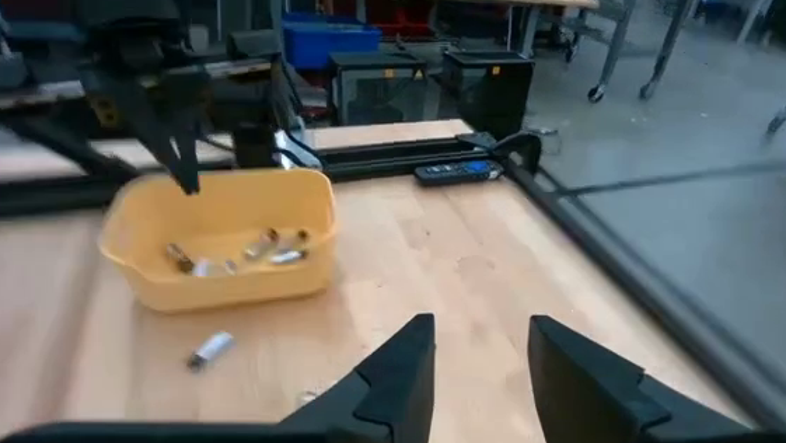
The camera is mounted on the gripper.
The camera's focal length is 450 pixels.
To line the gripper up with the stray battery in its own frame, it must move 164 mm down.
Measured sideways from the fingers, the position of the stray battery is 213 mm left.
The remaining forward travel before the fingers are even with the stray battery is 257 mm.
